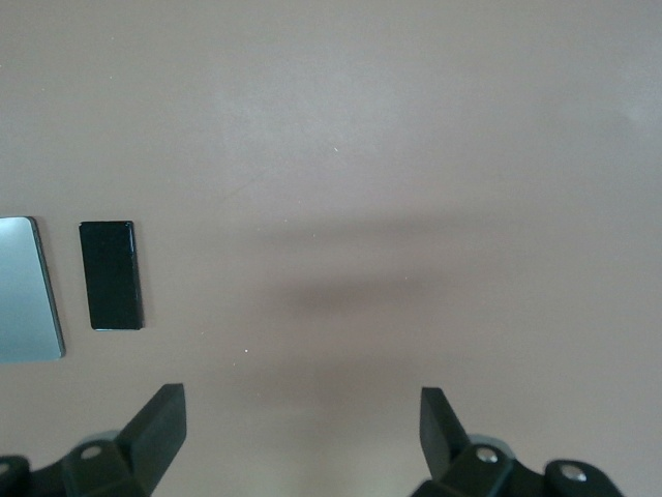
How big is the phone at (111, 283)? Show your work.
Actual size ≈ 15.8 cm
Edge pixels: (105, 221), (117, 329)
Apparent size = √((117 - 105)² + (329 - 221)²) = 109 px
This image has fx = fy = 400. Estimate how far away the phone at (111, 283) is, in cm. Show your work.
Distance from the camera = focal length × actual size / apparent size = 400 × 15.8 / 109 = 58.0 cm
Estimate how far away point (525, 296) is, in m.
0.57
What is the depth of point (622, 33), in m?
0.50
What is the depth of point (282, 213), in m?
0.55
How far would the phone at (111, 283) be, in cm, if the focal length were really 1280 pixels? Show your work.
Distance from the camera = focal length × actual size / apparent size = 1280 × 15.8 / 109 = 185.5 cm
